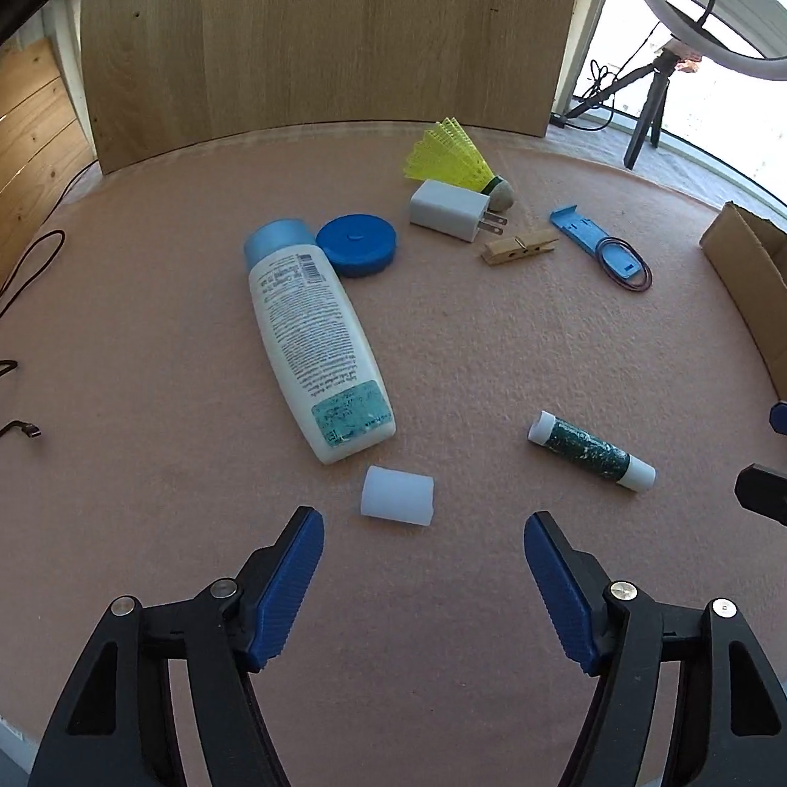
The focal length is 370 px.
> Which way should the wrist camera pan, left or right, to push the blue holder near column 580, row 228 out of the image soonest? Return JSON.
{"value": "left"}
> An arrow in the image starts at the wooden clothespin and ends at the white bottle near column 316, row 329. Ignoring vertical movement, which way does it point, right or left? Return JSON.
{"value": "left"}
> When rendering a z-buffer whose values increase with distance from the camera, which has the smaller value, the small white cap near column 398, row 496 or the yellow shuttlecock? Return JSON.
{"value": "the small white cap"}
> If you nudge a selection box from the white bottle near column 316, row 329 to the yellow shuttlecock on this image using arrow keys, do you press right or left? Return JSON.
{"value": "right"}
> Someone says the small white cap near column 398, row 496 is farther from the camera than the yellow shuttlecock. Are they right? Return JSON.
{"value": "no"}
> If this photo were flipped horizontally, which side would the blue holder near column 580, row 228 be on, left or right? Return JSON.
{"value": "left"}
